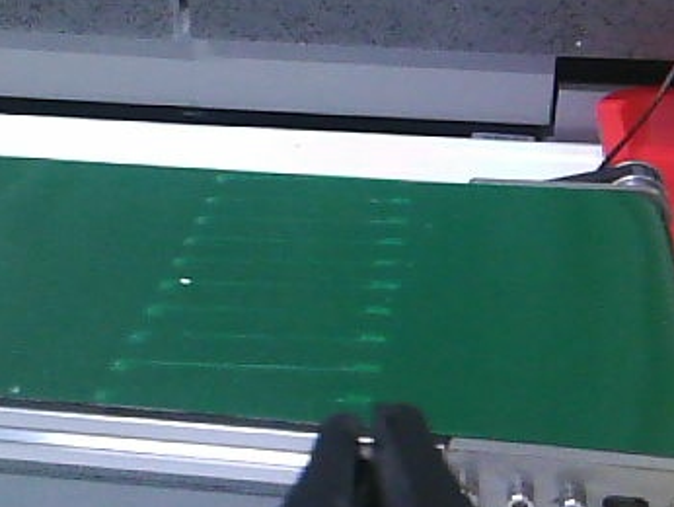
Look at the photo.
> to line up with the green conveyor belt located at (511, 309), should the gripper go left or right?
right
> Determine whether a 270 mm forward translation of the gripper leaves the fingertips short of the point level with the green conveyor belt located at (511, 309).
No
